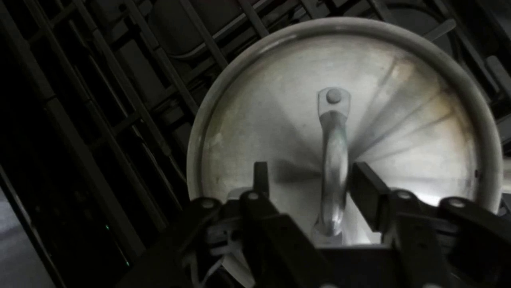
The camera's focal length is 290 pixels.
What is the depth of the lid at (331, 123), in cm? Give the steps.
True size ≈ 18.2 cm
Opposite edges: (189, 142), (486, 104)
Apparent size = √((486 - 189)² + (142 - 104)²) = 299 px
Depth = focal length · true size / apparent size = 290 · 18.2 / 299 = 17.7 cm
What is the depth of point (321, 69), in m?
0.184
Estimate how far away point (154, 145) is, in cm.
32.5
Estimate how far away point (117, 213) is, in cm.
32.3
